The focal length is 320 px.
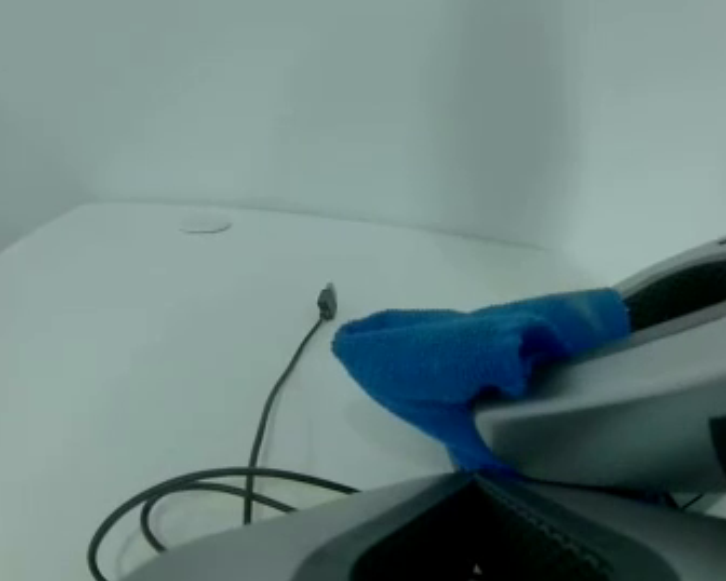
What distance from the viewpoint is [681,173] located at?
456mm

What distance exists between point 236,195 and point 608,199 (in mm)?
615

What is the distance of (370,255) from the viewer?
355 millimetres

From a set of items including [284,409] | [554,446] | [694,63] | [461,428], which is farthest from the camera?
[694,63]

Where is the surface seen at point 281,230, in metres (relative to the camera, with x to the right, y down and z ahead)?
(-0.095, -0.070, 0.394)

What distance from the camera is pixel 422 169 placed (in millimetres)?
445

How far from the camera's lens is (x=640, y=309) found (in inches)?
2.99

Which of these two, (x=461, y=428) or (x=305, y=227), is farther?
(x=305, y=227)

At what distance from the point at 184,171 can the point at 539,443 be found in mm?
486

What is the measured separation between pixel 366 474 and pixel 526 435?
89mm

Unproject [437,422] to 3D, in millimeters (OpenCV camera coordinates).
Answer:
(18, 35, 81)

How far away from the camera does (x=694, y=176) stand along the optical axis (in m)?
0.46

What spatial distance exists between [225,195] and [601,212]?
62.1 centimetres

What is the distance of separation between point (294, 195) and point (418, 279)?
228mm

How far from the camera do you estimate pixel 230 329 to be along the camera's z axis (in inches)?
8.38

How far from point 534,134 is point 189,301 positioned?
48.9 centimetres

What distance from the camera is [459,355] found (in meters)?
0.06

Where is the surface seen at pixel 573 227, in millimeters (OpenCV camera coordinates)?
(374, -122, 503)

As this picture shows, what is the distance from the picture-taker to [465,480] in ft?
0.29

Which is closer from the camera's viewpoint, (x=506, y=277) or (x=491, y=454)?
(x=491, y=454)

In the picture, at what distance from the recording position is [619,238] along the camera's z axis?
0.52m

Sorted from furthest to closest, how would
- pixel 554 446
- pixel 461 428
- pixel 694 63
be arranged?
pixel 694 63 → pixel 461 428 → pixel 554 446

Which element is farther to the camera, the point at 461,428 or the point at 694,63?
the point at 694,63
